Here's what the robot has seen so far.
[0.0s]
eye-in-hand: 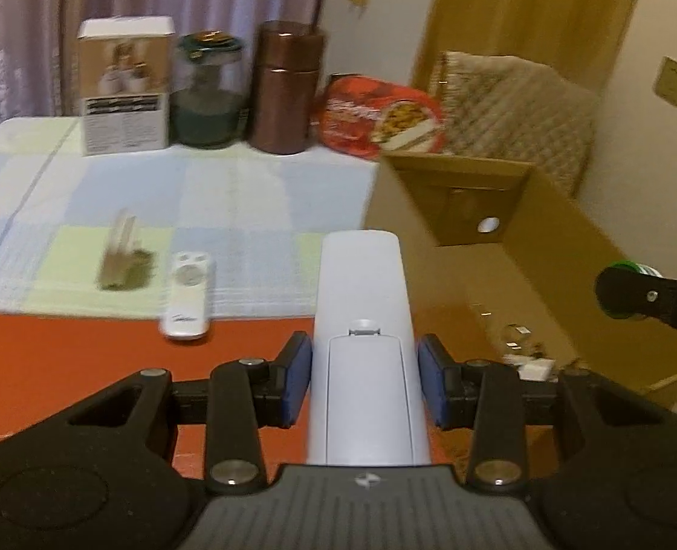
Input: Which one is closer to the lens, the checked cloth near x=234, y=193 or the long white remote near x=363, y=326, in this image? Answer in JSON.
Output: {"answer": "long white remote"}
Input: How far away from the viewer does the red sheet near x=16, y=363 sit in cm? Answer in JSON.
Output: {"answer_cm": 32.7}
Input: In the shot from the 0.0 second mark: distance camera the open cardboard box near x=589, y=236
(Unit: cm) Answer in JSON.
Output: {"answer_cm": 43.8}
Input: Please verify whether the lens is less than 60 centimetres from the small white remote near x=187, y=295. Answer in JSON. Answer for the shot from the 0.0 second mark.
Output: {"answer": true}
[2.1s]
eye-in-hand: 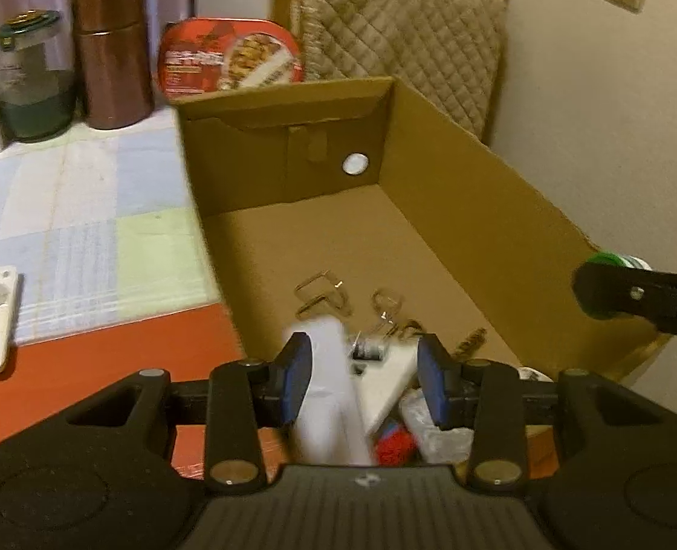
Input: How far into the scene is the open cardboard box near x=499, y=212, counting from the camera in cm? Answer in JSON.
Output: {"answer_cm": 32.5}
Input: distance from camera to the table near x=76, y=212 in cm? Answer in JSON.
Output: {"answer_cm": 41.9}
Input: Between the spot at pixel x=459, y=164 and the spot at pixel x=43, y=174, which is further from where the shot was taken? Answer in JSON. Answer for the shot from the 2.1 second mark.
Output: {"answer": "spot at pixel x=43, y=174"}
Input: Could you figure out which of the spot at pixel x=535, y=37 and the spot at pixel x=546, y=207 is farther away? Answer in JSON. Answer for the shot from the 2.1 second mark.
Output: {"answer": "spot at pixel x=535, y=37"}
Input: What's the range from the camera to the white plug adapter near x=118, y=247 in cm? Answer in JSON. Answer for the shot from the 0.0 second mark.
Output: {"answer_cm": 38.9}
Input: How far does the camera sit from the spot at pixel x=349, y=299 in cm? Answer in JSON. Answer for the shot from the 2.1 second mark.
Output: {"answer_cm": 37.7}
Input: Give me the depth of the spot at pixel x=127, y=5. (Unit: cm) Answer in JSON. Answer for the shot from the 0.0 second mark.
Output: {"answer_cm": 116.6}
